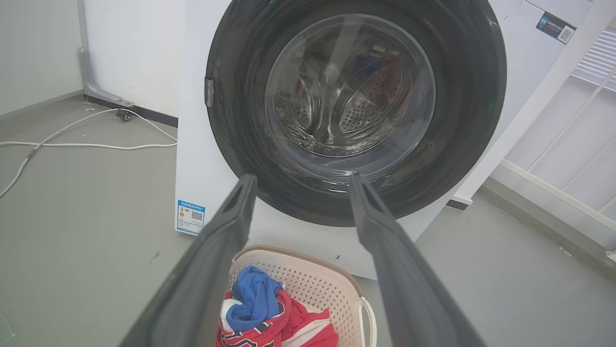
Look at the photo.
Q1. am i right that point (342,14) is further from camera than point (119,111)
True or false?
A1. False.

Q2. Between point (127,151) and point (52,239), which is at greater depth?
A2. Point (127,151).

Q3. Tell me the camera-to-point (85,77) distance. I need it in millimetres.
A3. About 990 mm.

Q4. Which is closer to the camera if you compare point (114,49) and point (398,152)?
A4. Point (398,152).

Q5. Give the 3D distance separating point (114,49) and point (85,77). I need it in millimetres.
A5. About 199 mm.

